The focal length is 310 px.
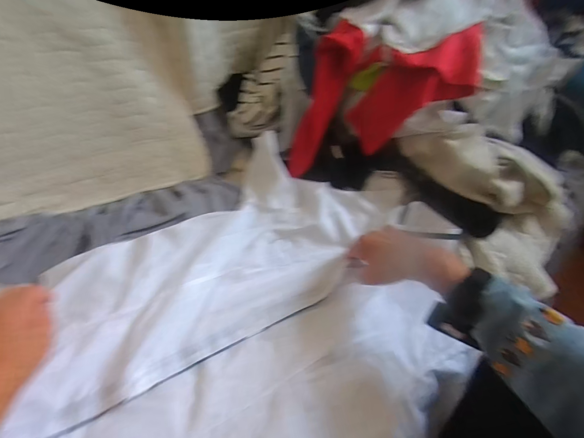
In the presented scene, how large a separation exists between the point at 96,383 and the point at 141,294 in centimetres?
11.7

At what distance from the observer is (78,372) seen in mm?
390

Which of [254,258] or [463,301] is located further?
[254,258]

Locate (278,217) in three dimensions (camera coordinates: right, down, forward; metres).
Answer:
(-0.024, -0.002, 0.556)

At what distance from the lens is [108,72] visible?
548 mm

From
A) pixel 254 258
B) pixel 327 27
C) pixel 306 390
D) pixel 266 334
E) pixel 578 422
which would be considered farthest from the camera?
pixel 327 27

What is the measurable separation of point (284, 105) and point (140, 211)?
0.333 meters

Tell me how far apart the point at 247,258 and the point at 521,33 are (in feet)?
2.154

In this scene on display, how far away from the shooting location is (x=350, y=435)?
0.385 metres

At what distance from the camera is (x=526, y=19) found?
1.878 feet

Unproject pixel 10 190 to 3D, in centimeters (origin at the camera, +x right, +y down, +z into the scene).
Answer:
(-50.4, -5.1, 55.1)

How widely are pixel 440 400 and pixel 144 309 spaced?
45.5 centimetres

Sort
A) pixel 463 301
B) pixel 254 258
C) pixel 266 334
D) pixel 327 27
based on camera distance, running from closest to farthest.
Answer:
pixel 463 301 < pixel 266 334 < pixel 254 258 < pixel 327 27

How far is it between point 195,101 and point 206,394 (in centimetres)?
52.8

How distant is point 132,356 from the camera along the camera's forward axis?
15.97 inches

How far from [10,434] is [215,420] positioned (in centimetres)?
22.2

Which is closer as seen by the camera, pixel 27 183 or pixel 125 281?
pixel 125 281

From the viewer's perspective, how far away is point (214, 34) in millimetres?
589

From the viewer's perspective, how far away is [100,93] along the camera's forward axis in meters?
0.555

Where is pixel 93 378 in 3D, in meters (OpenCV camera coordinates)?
(-0.253, 0.203, 0.392)

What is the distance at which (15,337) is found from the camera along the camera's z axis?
29.7cm

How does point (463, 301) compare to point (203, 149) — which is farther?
point (203, 149)

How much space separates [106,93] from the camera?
0.559m
